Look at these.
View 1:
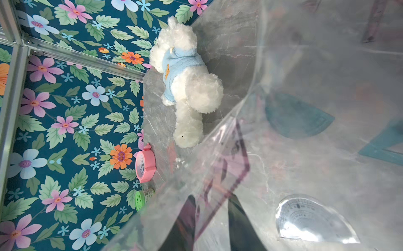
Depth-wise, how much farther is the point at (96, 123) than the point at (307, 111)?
15.5 inches
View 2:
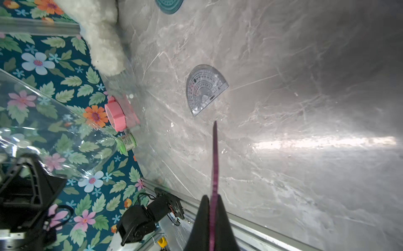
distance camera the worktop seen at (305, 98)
5.2 inches
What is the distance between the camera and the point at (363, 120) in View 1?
6.9 inches
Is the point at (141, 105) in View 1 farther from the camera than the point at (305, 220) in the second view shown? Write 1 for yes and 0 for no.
1
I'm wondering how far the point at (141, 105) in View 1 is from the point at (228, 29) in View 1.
23.4 inches
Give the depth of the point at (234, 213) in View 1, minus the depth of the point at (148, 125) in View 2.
-14.2 inches
